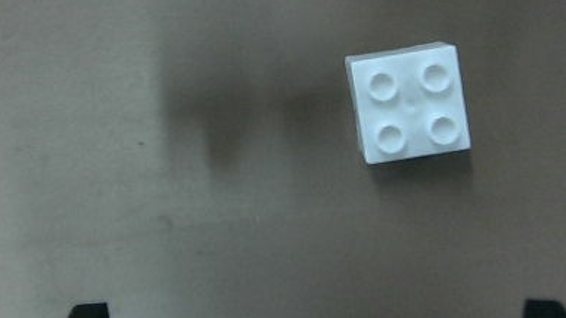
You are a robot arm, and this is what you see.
For alignment with the block, is a rightward move of the end effector required? True or false? true
Give the along-axis distance from the fingertip plane to the block. Report lengths in cm. 4.2
What's the vertical misalignment between the gripper heading and the block, seen in the wrist cam? Report lengths in cm. Use signs: + is up. +4.7
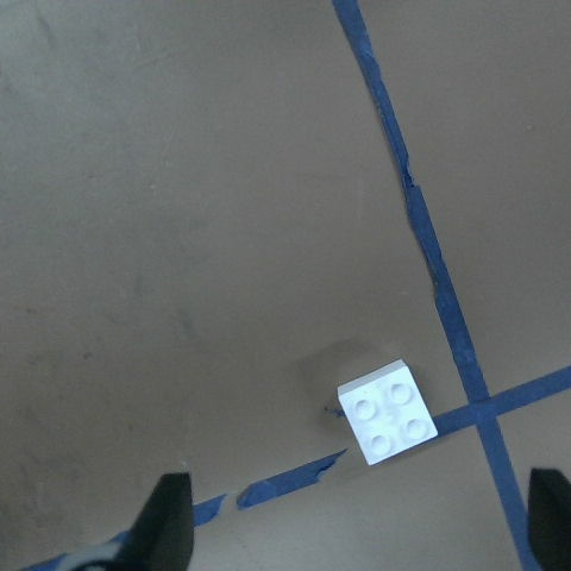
For alignment with the block, is a rightward move of the end effector required? True or false? true
Give the along-axis distance from the fingertip plane to the block. Report lengths in cm. 6.8
What's the vertical misalignment between the gripper heading and the block, seen in the wrist cam? Report lengths in cm. Count up as positive. +0.3
